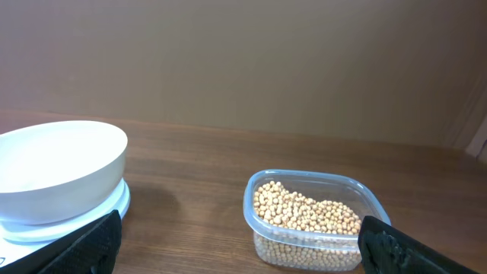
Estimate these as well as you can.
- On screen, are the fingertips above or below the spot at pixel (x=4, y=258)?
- above
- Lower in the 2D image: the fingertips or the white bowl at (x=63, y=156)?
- the fingertips
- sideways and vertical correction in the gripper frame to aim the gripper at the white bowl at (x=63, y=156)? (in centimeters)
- left 26.5 centimeters, down 10.6 centimeters
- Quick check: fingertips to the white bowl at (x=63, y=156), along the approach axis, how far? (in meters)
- 0.244 meters
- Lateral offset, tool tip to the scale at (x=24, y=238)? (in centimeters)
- left 22.9 centimeters
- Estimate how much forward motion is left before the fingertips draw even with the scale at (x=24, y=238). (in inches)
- 4.6 inches
